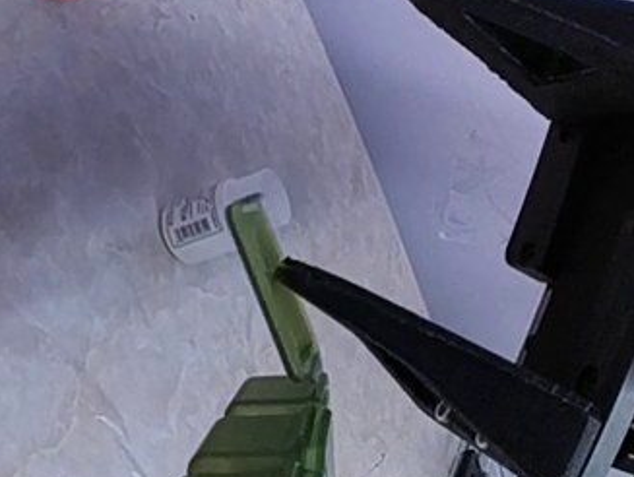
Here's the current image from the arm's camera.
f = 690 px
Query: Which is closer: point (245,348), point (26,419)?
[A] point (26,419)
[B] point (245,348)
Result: A
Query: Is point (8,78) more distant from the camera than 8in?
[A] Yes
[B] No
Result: A
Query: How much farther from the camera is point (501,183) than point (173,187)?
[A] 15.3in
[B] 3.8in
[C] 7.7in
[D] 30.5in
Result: A
